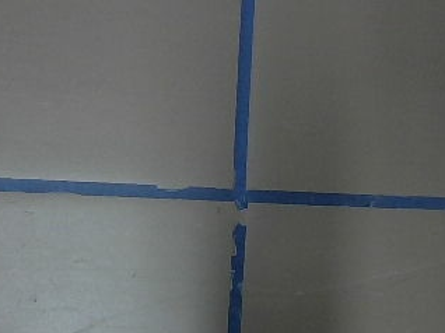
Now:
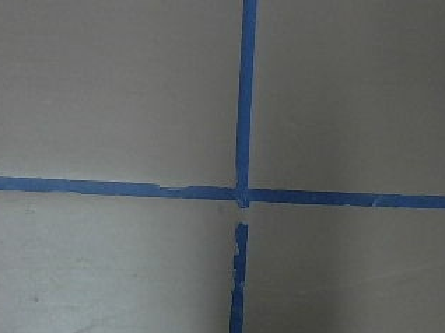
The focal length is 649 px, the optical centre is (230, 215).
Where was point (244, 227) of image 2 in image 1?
[242, 228]
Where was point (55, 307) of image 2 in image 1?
[54, 307]
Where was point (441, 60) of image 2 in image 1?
[438, 62]
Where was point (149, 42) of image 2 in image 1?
[147, 44]
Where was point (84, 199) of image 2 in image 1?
[83, 200]
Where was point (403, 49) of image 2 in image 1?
[400, 51]
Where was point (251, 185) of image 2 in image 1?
[249, 186]
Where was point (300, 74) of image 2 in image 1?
[297, 76]
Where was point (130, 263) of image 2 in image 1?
[129, 264]
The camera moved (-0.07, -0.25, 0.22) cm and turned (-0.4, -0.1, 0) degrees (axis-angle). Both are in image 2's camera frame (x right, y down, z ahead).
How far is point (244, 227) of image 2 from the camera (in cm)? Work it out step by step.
In image 1: (242, 228)
Lens distortion: small
With the camera's turn undone = (242, 228) rotated by (0.4, 0.1, 0) degrees = (243, 223)
Shift in y = 223 - 227 = -4 px, too small to triangulate
Estimated depth ≈ 49.5 cm
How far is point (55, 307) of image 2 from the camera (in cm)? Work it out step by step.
In image 1: (54, 307)
Lens distortion: small
With the camera's turn undone = (54, 307) rotated by (0.4, 0.1, 0) degrees = (55, 302)
Shift in y = 302 - 307 = -5 px, too small to triangulate
Estimated depth ≈ 49.0 cm
